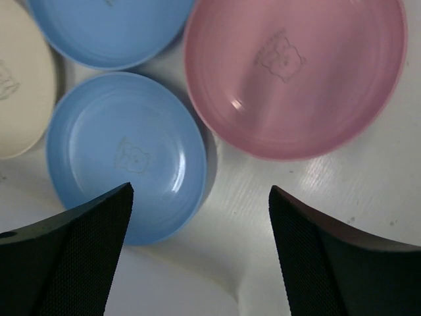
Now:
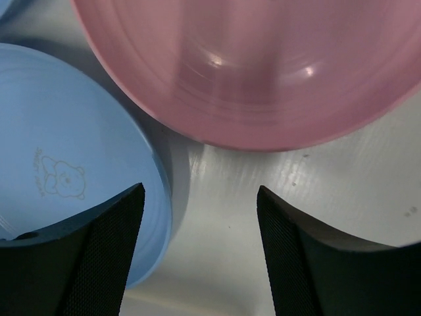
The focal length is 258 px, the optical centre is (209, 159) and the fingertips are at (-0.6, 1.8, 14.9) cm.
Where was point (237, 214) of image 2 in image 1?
[247, 205]
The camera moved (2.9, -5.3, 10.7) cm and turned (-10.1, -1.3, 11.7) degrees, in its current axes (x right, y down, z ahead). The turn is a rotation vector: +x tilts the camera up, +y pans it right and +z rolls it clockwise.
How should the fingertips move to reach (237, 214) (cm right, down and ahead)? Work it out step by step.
Match in image 1: (247, 205)
Lens distortion: small
With the camera's turn undone = (247, 205) rotated by (10.1, 1.3, -11.7) degrees = (256, 150)
Parallax in y = 150 - 214 = -64 px
Pixels from centre = 150 - 159 = -9 px
Depth = (focal length * move down - pixels from centre * move ahead) / parallax = (258 * (-5.3) - (-9) * 10.7) / (-64) = (-1367.4 - (-96.3)) / (-64) = -1271.1 / (-64) = 19.9 cm
Right of the camera = (x - centre x) * depth / focal length = (237 - 209) * 19.9 / 258 = 2.2 cm
Down from the camera = (y - centre y) * depth / focal length = (214 - 159) * 19.9 / 258 = 4.2 cm
From the fingertips = (right, down, depth) - fingertips = (2.2, 4.2, 19.9) - (-0.6, 1.8, 14.9) = (2.8, 2.4, 5.0) cm
Between the fingers? no
